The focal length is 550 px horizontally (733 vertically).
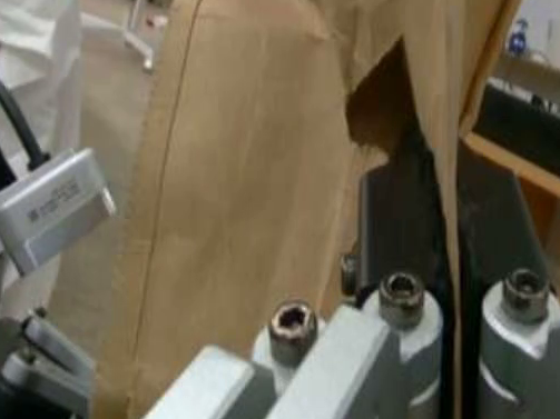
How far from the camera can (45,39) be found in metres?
0.811

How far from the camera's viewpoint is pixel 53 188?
0.792ft

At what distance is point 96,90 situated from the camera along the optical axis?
2.410m

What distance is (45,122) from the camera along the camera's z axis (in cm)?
85.2

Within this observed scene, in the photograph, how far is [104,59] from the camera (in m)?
2.931

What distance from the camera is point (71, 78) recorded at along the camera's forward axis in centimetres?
87.9

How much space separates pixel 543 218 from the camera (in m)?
1.735

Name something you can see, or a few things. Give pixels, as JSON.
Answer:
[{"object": "paper bag", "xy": [313, 33]}]

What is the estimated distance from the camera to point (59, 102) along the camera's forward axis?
0.871 m
